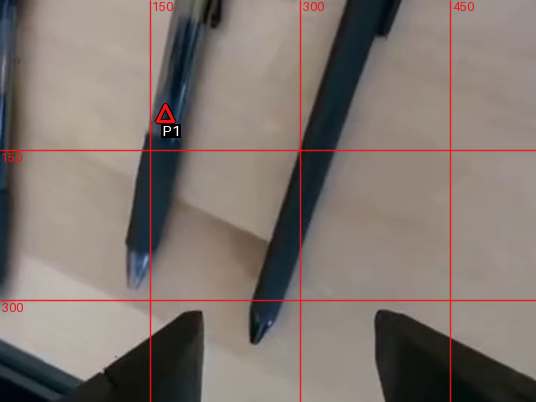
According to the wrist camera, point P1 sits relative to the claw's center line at 4.0 cm up.
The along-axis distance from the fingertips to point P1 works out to 6.0 cm.
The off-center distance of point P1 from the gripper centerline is 3.4 cm left.
